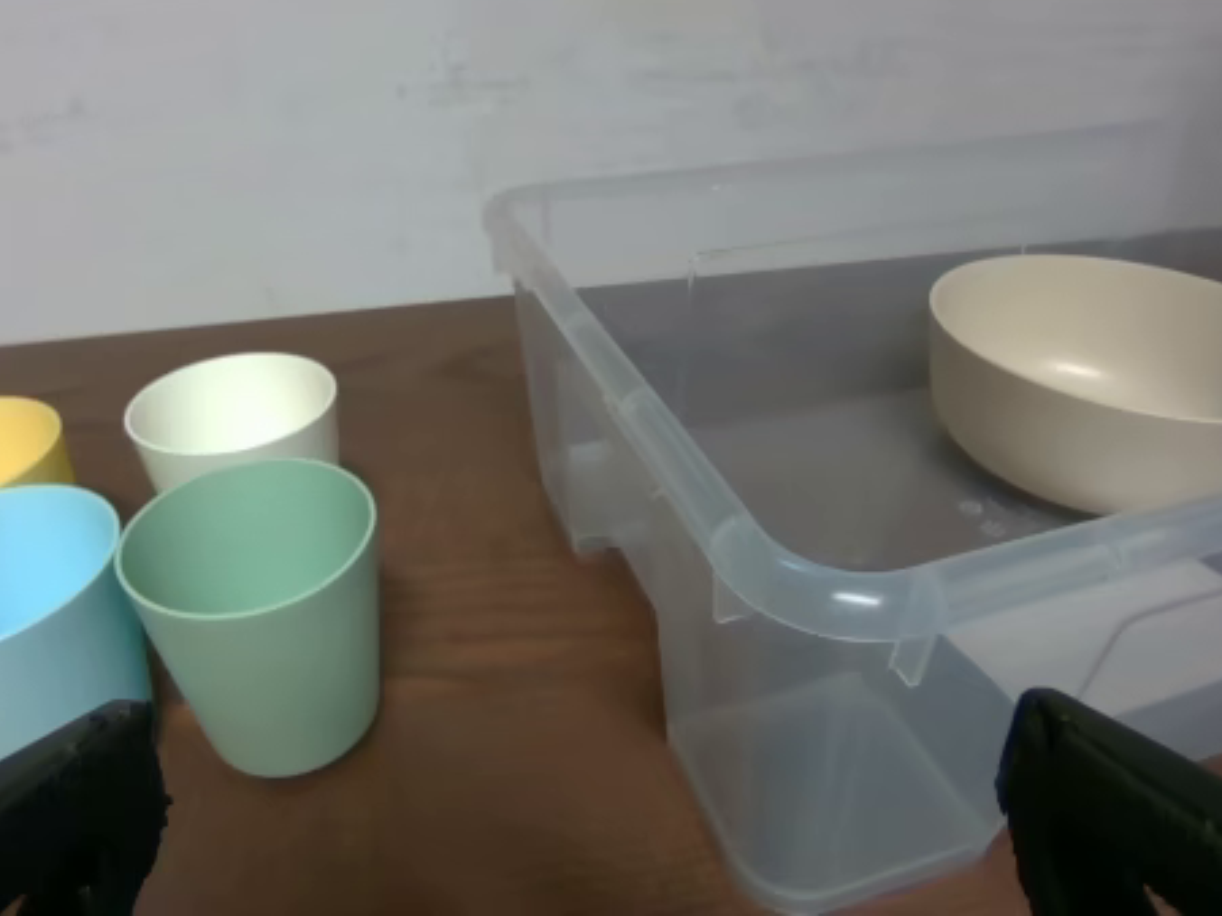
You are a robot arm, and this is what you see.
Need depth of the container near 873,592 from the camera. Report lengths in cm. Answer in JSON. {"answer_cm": 16.3}
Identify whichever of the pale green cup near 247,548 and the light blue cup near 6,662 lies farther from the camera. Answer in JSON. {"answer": "pale green cup"}
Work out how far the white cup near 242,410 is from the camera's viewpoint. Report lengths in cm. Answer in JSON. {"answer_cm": 36.5}
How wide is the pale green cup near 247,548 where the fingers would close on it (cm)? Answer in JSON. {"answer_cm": 6.9}
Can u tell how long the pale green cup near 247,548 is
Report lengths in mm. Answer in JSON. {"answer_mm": 100}
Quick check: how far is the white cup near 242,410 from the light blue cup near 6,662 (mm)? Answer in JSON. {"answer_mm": 148}
